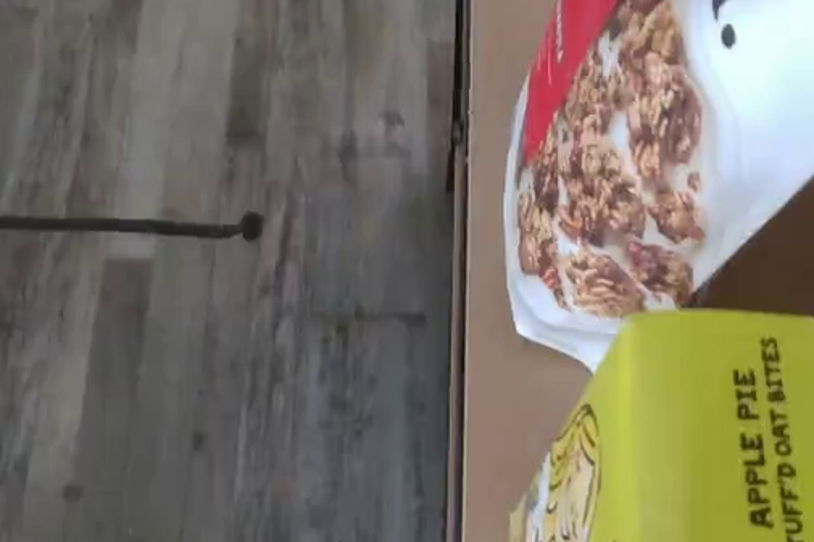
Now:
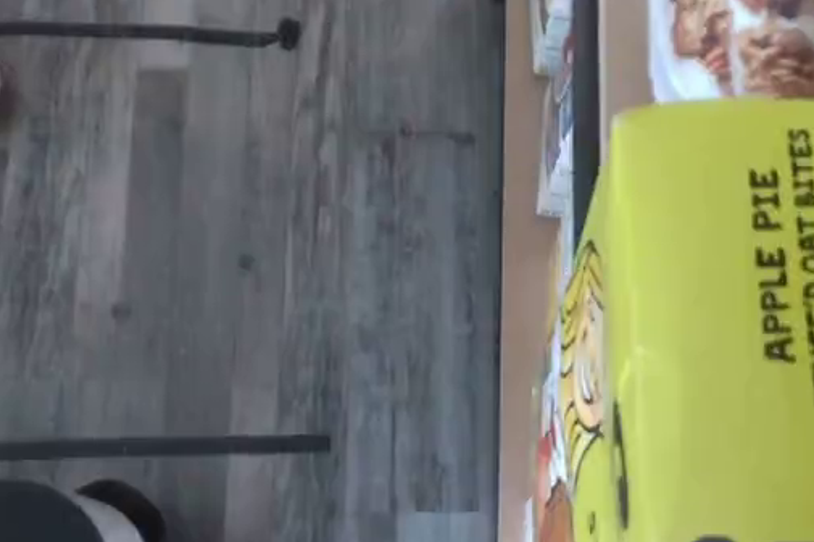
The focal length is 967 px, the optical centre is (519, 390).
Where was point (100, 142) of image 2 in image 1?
[63, 329]
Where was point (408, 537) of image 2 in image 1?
out of view
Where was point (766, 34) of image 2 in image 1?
[584, 258]
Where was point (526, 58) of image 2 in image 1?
hidden
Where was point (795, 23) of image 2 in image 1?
[604, 250]
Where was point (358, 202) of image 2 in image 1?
[312, 381]
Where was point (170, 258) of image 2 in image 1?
[123, 439]
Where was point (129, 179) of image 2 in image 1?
[89, 364]
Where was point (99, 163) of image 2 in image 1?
[60, 349]
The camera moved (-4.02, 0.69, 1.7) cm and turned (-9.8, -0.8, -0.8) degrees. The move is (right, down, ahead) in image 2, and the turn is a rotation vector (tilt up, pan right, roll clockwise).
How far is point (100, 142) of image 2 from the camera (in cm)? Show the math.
Match in image 1: (63, 329)
Lens distortion: small
With the camera's turn undone = (63, 329) rotated by (9.8, 0.8, 0.8) degrees = (70, 154)
Disparity in x = 70 - 100 = -30 px
Pixels from centre = 70 - 519 = -449 px
Depth = (focal length * move right - pixels from centre * move ahead) / disparity = (967 * (-4.02) - (-449) * 1.7) / (-30) = (-3887.34 - (-763.3)) / (-30) = -3124.04 / (-30) = 104.1 cm
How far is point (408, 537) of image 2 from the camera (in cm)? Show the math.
Match in image 1: out of view, so can't triangulate
Depth by eye ~ 98.3 cm
